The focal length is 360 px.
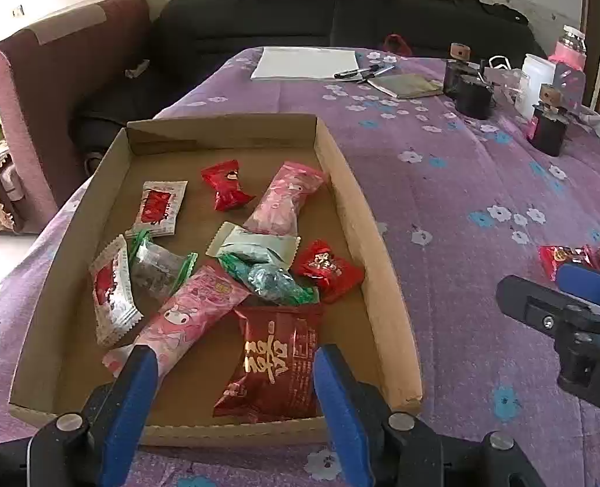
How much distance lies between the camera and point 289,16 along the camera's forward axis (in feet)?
4.414

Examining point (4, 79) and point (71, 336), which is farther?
point (4, 79)

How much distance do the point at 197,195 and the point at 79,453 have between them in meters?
0.260

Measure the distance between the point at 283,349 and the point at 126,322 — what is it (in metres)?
0.090

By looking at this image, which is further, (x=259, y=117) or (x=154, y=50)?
(x=154, y=50)

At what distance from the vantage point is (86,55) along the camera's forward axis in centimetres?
112.0

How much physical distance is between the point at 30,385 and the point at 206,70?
1.622 meters

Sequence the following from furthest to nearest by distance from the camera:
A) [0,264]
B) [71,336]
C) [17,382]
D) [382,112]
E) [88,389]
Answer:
1. [0,264]
2. [382,112]
3. [71,336]
4. [88,389]
5. [17,382]

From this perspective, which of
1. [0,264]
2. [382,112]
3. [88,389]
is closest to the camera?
[88,389]

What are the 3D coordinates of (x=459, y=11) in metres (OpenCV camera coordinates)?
(0.767, -1.027, 1.253)

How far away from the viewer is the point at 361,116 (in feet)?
1.456

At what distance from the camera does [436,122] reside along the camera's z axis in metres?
0.444

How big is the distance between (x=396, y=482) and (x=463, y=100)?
1.788ft

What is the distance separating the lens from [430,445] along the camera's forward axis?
68mm

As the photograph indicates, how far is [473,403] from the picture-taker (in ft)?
0.583

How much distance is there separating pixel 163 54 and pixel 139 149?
1472mm

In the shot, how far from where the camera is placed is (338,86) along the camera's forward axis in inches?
21.26

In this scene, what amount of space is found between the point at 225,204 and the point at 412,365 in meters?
0.181

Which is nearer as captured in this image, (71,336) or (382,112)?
(71,336)

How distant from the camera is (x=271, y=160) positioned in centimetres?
34.7

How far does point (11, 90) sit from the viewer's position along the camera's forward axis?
2.767 ft

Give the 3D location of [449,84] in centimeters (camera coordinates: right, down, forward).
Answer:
(25.6, -25.9, 51.6)

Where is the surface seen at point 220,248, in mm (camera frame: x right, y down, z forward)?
(-54, 3, 240)
